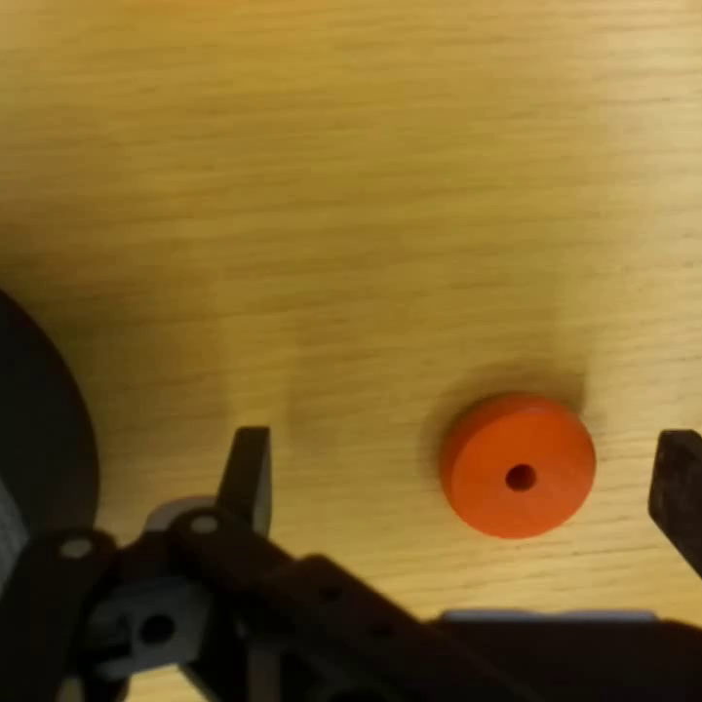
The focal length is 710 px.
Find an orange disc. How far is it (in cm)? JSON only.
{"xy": [519, 451], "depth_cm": 17.1}
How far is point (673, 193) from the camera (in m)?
0.163
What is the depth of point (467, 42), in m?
0.149
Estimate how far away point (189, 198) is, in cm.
15.5
